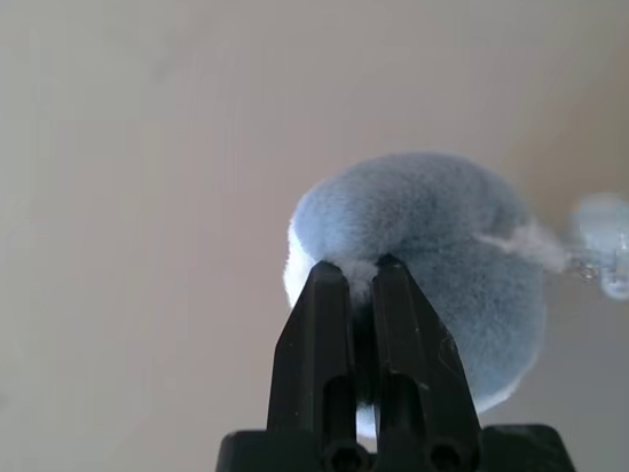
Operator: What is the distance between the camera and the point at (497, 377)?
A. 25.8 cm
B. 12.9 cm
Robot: B.
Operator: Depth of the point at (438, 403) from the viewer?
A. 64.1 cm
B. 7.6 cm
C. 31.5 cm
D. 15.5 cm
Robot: B.
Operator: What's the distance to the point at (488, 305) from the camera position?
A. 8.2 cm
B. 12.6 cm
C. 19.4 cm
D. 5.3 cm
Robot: B.
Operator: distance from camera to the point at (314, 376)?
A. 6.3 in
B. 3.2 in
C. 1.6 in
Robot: B.
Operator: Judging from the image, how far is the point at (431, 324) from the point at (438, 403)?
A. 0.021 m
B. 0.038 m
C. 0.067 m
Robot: A.
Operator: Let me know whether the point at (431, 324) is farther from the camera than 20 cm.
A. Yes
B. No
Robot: B.
